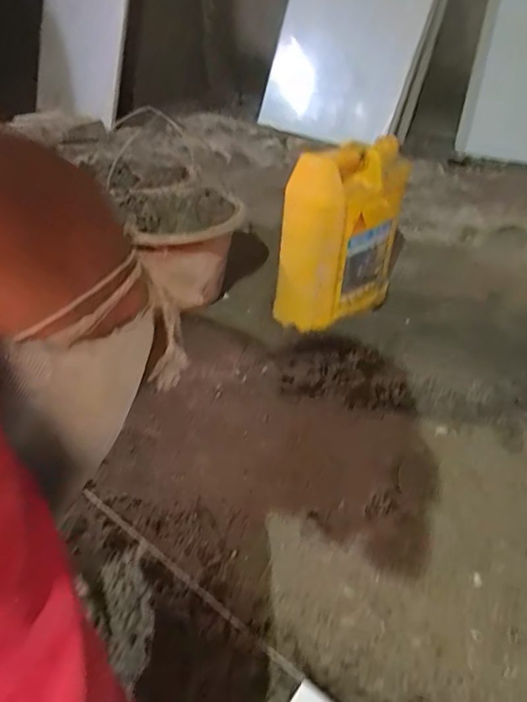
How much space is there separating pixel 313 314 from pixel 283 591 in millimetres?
443

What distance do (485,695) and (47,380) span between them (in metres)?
0.443

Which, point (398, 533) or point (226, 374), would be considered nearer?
point (398, 533)

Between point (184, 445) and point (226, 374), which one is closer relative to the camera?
point (184, 445)

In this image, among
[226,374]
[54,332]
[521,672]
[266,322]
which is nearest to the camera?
[54,332]

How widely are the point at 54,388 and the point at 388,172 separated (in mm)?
680

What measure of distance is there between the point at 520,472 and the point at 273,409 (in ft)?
1.035

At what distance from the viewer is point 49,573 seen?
0.171 m

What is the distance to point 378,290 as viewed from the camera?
0.858 metres

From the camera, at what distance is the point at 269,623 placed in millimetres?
440

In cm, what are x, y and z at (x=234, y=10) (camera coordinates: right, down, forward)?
(-13.7, -162.5, 231.1)

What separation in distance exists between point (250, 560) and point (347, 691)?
14.2cm

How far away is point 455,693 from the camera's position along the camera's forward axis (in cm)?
40.7

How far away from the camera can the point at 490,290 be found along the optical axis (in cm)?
108.2

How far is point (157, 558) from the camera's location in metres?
0.474

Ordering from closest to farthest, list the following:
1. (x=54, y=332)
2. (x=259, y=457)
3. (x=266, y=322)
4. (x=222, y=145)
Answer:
1. (x=54, y=332)
2. (x=259, y=457)
3. (x=266, y=322)
4. (x=222, y=145)

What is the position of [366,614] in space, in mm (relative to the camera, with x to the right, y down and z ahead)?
(97, 249, 457)

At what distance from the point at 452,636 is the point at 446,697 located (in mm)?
51

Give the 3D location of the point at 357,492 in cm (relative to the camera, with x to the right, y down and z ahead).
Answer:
(10.7, 16.1, 55.2)

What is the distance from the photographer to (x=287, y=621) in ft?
1.489

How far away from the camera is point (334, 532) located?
0.523 metres

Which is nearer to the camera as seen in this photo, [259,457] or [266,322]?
[259,457]

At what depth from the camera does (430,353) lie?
30.14 inches
